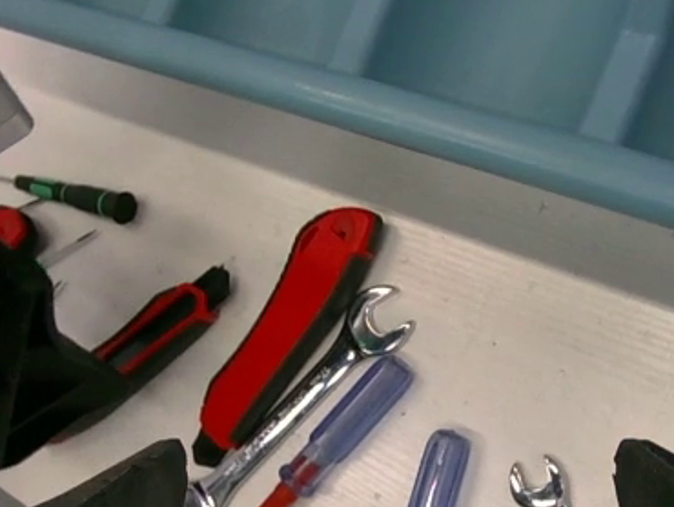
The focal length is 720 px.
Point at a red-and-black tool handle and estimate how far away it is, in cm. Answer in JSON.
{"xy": [334, 248], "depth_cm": 34.8}
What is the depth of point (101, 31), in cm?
32.6
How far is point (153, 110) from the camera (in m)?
0.427
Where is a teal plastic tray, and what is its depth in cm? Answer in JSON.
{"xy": [622, 57], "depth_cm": 27.7}
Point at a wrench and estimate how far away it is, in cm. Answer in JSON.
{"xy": [357, 341], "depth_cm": 35.3}
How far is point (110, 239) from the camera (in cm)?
42.8
